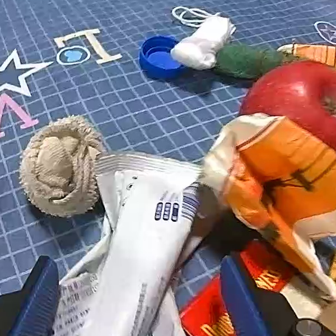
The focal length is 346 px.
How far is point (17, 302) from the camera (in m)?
0.087
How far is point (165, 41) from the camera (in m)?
0.250
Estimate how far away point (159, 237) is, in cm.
12.1
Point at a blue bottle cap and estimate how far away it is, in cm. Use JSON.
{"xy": [160, 57], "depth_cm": 24.7}
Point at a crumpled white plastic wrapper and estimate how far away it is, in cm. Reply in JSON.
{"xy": [132, 287], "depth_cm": 11.1}
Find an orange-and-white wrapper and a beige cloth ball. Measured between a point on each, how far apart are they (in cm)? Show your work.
Orange-and-white wrapper: pixel (294, 191), depth ≈ 12.6 cm
Beige cloth ball: pixel (62, 169), depth ≈ 14.8 cm
Offset in the image plane ≈ 9.5 cm
Depth offset = 14.8 - 12.6 = 2.2 cm
Total distance = sqrt(offset in the image plane^2 + depth offset^2) = sqrt(9.5^2 + 2.2^2) = 9.8 cm
